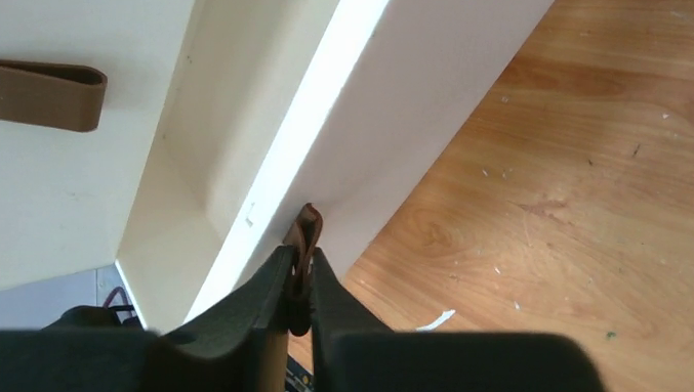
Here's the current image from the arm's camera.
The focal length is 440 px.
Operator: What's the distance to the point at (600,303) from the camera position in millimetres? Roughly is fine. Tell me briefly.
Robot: Roughly 217 mm.
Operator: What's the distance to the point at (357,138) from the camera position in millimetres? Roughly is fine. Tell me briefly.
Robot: Roughly 144 mm.
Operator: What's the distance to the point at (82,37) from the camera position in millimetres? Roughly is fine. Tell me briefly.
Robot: Roughly 141 mm.
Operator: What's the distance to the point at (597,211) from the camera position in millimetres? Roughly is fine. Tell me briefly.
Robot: Roughly 214 mm.
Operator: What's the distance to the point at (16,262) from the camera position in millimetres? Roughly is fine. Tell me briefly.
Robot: Roughly 205 mm.
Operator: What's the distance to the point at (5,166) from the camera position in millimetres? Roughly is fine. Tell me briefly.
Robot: Roughly 165 mm.
